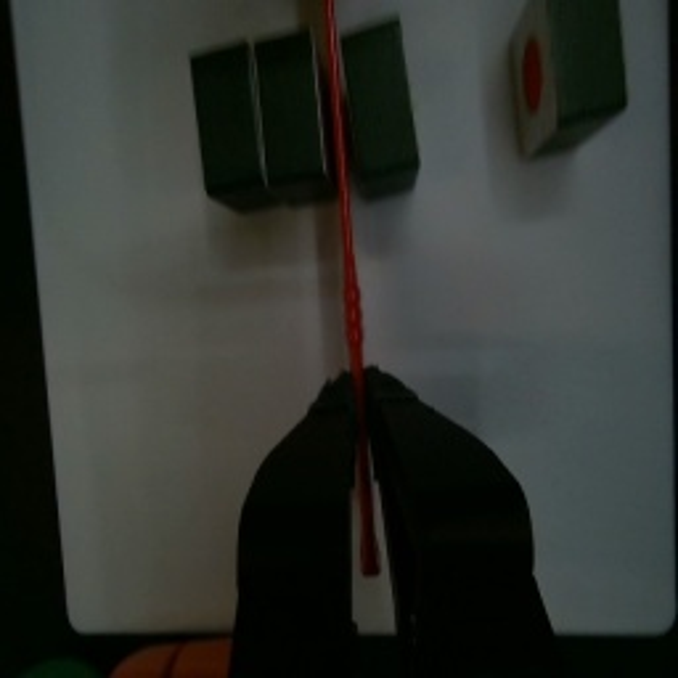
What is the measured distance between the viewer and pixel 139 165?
0.553ft

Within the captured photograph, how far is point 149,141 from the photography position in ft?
0.549

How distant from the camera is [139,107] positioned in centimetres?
16.7

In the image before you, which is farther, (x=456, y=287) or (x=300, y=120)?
(x=456, y=287)

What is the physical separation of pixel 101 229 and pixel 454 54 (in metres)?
0.150

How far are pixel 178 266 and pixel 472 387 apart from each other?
124 millimetres

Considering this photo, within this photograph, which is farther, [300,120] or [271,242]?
[271,242]

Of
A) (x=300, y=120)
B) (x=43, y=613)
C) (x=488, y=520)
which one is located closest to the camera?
(x=488, y=520)

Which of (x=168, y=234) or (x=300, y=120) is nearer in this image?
(x=300, y=120)

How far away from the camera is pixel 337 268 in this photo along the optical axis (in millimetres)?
163

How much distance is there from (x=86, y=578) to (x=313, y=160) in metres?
0.173

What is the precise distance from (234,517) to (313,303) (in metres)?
0.077

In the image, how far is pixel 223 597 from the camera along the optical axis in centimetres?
17.9

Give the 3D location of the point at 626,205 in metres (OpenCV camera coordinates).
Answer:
(0.104, -0.037, 0.150)

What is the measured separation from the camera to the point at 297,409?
169mm

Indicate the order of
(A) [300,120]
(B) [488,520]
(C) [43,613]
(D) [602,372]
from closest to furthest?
(B) [488,520]
(A) [300,120]
(D) [602,372]
(C) [43,613]

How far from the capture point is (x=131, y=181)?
16.9 cm

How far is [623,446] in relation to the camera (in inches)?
6.17

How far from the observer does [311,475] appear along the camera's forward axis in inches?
3.23

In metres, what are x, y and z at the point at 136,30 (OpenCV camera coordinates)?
(-0.082, -0.093, 0.165)

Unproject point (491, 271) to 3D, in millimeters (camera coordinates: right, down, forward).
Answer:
(57, -19, 157)

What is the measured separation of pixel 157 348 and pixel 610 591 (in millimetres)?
197

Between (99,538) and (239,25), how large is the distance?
0.174 m
